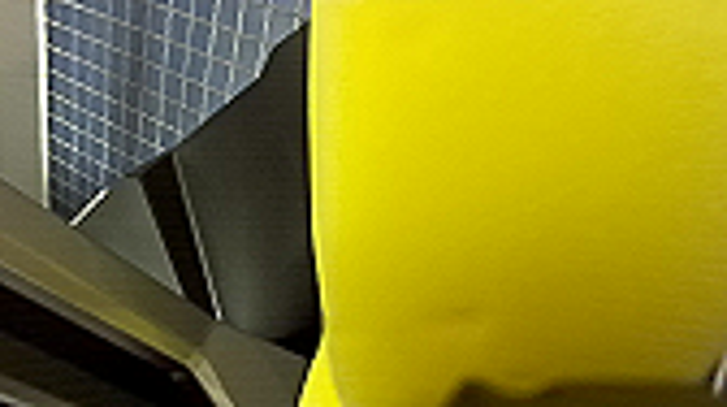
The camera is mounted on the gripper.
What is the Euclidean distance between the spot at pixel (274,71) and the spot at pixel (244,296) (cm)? 21.9cm
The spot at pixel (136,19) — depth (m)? 0.698m
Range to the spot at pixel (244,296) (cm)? 38.1cm
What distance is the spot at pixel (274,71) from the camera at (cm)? 30.3cm
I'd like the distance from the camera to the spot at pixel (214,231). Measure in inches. 15.7in
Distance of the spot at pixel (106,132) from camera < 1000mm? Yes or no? yes
